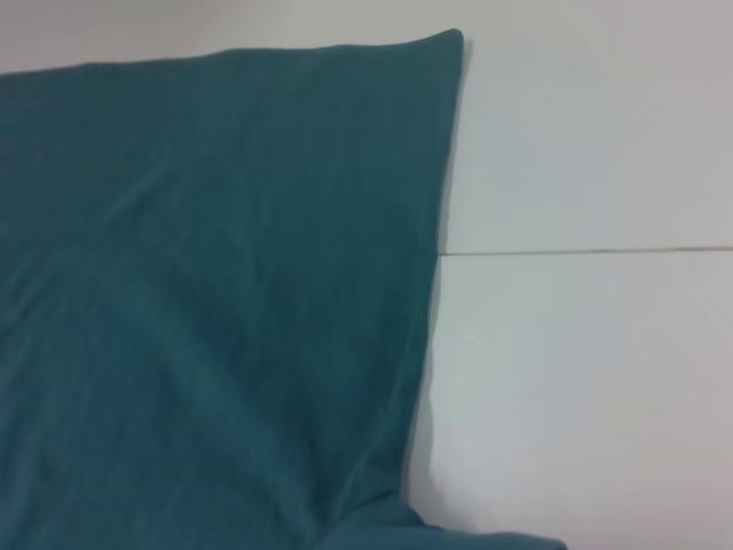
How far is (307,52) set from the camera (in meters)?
0.617

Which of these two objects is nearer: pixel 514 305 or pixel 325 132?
pixel 514 305

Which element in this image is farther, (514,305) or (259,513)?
(514,305)

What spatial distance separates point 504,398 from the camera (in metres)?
0.335

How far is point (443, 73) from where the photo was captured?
543 millimetres

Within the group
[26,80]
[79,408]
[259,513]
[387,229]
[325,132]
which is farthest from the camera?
[26,80]

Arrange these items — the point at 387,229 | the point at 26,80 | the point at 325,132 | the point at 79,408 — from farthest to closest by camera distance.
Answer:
1. the point at 26,80
2. the point at 325,132
3. the point at 387,229
4. the point at 79,408

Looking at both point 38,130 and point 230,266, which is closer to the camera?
point 230,266

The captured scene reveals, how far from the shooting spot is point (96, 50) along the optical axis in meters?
0.699

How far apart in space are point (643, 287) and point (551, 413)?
9.4 cm

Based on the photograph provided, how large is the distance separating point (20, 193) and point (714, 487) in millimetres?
496

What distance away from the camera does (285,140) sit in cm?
52.2

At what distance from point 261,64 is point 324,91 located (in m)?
0.090

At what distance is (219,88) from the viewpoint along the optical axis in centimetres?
59.8

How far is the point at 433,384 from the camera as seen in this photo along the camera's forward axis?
346 millimetres

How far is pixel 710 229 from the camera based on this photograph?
39.0cm

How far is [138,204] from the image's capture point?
0.494 m

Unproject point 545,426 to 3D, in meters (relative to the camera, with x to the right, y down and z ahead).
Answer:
(0.080, 0.069, 0.321)

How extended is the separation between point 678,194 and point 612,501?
204 millimetres

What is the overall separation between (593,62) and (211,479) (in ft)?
1.333

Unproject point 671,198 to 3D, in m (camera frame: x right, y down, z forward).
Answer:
(0.176, -0.046, 0.412)

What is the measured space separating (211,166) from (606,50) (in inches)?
12.24

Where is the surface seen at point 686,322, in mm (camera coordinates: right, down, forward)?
(156, 23, 349)
